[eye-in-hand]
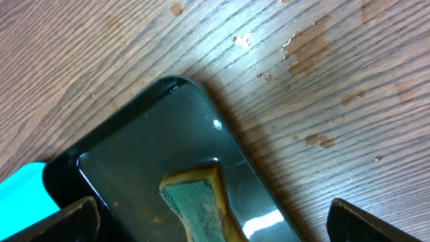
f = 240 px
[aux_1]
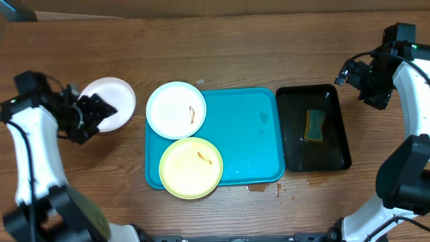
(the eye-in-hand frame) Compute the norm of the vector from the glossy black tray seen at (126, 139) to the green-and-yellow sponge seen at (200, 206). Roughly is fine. roughly 10 cm
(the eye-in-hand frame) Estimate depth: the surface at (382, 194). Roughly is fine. 20 cm.
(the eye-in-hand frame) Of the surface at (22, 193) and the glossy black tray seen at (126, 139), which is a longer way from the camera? That would be the surface at (22, 193).
